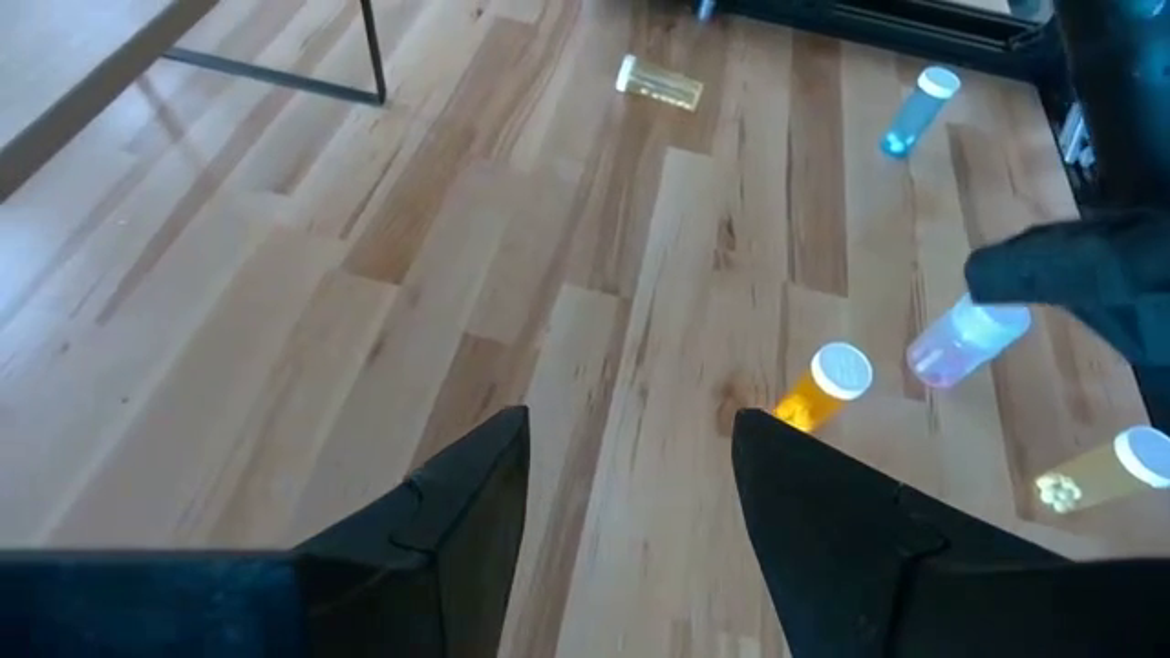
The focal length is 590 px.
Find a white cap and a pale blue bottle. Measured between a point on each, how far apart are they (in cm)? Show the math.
White cap: at (843, 371), depth ≈ 27.0 cm
Pale blue bottle: at (936, 88), depth ≈ 40.4 cm
Offset across the image ≈ 22.3 cm
Depth offset = 40.4 - 27.0 = 13.4 cm
Distance = sqrt(offset across the image^2 + depth offset^2) = sqrt(22.3^2 + 13.4^2) = 26.0 cm
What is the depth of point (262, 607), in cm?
3.5
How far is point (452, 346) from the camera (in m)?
0.32
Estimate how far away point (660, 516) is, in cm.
28.8
